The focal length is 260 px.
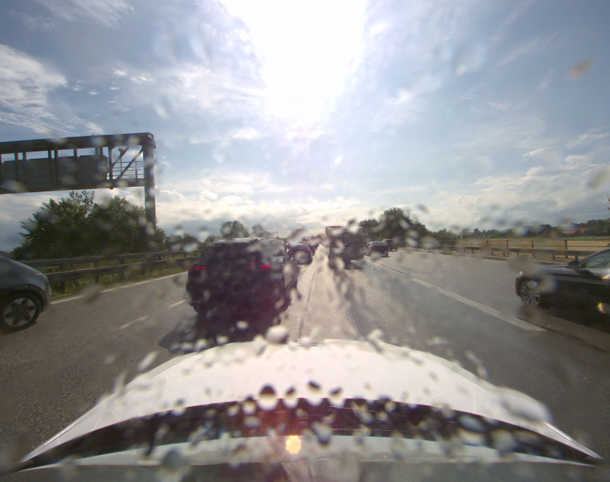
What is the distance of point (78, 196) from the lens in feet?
128

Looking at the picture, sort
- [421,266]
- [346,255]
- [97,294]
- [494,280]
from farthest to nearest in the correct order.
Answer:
[346,255] > [421,266] > [494,280] > [97,294]

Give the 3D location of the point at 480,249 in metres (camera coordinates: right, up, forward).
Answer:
(14.37, -0.71, 21.58)

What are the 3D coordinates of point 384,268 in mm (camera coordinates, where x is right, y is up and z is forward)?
(4159, -1429, 13743)

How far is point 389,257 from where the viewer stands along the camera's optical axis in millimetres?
22855

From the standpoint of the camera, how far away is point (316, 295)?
7363 millimetres

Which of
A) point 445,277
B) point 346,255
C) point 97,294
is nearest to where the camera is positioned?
point 97,294

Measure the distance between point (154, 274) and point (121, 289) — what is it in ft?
12.4

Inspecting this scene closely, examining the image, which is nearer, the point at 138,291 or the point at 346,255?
the point at 138,291

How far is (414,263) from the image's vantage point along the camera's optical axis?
1599 centimetres

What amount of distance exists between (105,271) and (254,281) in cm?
880

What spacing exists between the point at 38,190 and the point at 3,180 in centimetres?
370

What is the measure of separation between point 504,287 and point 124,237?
169ft

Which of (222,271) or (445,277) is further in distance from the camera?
(445,277)

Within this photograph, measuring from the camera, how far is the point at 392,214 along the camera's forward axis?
61728 mm

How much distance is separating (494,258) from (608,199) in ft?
27.2

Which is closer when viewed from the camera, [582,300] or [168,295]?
[582,300]

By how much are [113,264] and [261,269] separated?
38.3ft

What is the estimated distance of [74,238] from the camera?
3514cm

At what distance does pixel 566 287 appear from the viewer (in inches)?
185

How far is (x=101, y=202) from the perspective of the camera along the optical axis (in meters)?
37.4

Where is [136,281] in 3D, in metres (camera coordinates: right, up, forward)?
(-7.39, -1.75, 11.29)

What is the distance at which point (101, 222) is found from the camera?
37.3m
